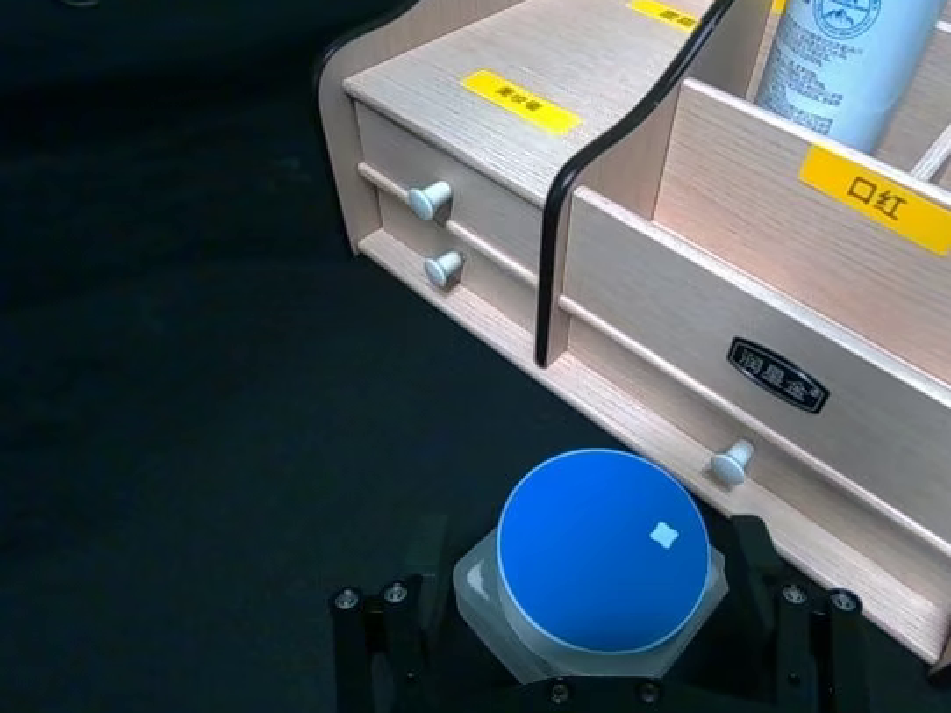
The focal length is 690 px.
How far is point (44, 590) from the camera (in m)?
0.209
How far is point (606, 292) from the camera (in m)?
0.225
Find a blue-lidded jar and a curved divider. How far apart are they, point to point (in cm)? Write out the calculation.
Blue-lidded jar: at (602, 550), depth ≈ 17.1 cm
Curved divider: at (567, 230), depth ≈ 22.1 cm
Offset across the image ≈ 8.6 cm
Depth offset = 22.1 − 17.1 = 5.0 cm
Total distance = √(offset across the image² + depth offset²) = √(8.6² + 5.0²) = 9.9 cm
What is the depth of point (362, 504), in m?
0.233
